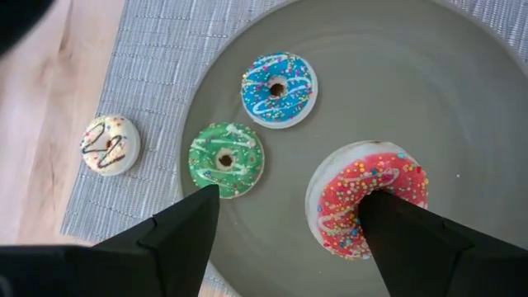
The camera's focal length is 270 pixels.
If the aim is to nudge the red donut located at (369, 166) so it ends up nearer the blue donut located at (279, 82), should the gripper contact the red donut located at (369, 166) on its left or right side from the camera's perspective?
right

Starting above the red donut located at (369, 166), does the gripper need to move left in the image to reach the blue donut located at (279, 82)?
yes

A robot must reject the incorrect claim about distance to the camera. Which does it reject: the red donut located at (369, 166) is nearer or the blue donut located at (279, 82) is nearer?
the blue donut is nearer

